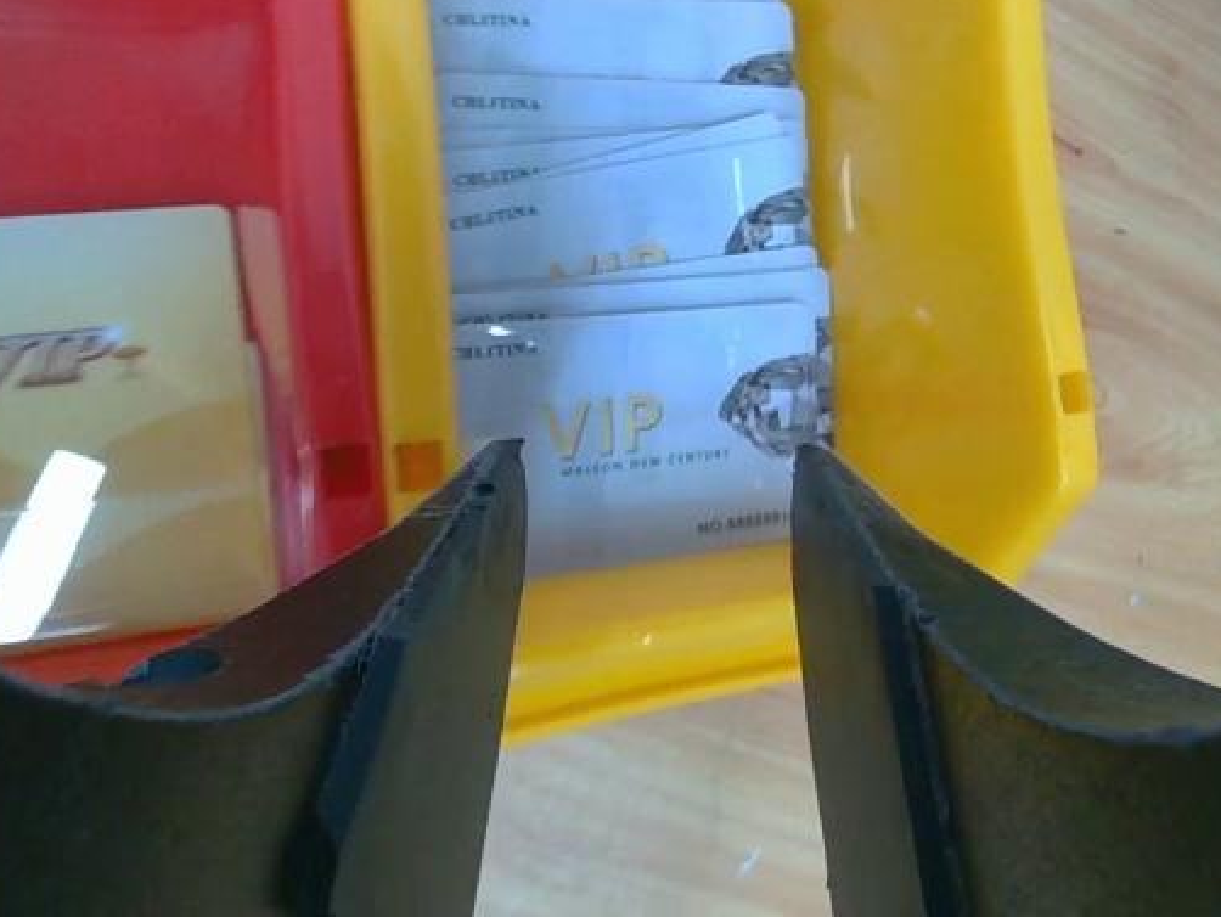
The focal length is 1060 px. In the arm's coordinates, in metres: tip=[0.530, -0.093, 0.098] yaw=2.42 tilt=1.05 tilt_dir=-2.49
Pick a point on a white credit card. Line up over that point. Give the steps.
White credit card: pixel (657, 404)
Spot straight below the gripper: (530, 470)
Offset right in the image ≈ 0.026 m
Offset up in the image ≈ 0.015 m
Image right, in the arm's axes = (cos(yaw), sin(yaw)) = (cos(2.42), sin(2.42)) = (-0.751, 0.661)
Image up, in the arm's axes = (-sin(yaw), cos(yaw)) = (-0.661, -0.751)
Move = offset right × image right + offset up × image up = 0.026 × (-0.751, 0.661) + 0.015 × (-0.661, -0.751) = (-0.029, 0.006) m
New position = tip + move = (0.530, -0.093) + (-0.029, 0.006) = (0.501, -0.087) m
Length of the move = √((-0.029)² + 0.006²) = 0.030 m
Lined up before the move (within 0.02 m)? 0.030 ≥ 0.02, so no
